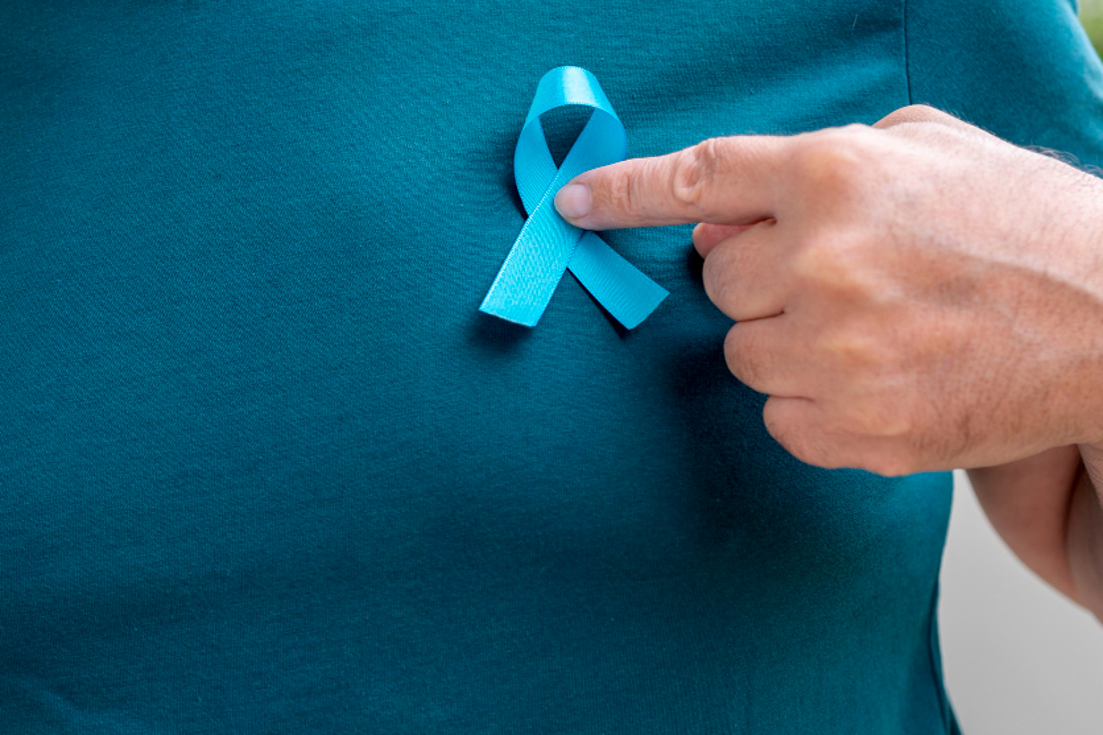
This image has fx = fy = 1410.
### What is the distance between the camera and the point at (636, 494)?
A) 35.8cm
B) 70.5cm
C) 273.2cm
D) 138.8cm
A

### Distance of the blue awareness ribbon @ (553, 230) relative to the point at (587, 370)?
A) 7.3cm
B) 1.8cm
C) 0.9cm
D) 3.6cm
D

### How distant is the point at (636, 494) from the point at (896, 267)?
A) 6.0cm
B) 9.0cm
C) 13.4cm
B

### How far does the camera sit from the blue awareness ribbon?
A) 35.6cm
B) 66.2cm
A

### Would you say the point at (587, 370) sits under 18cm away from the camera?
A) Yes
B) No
B

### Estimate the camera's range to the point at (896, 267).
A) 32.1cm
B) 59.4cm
A

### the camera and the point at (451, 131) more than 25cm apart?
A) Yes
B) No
A

